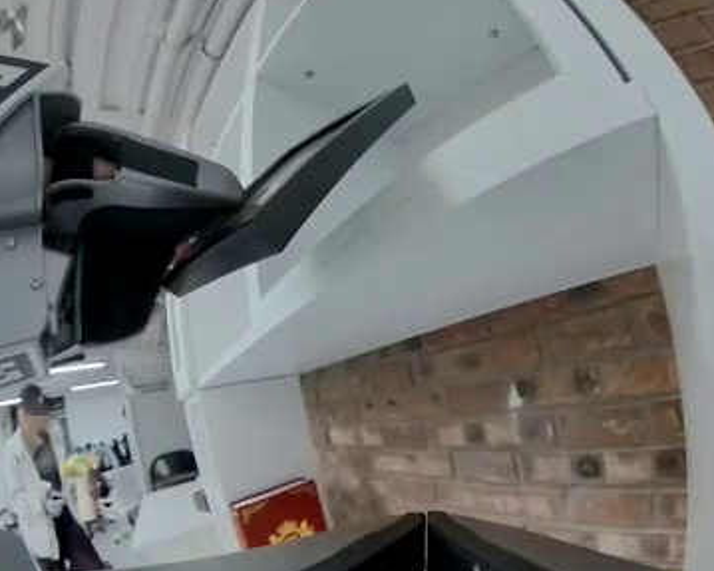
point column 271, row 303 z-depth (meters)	0.241
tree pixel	Not in the image.
